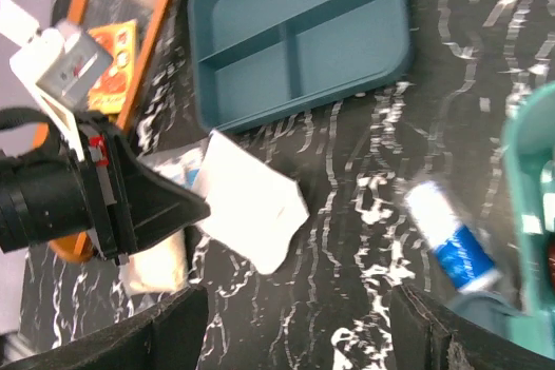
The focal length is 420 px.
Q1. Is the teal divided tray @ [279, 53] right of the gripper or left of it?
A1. Left, as far as I can tell.

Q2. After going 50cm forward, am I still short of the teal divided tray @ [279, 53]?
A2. no

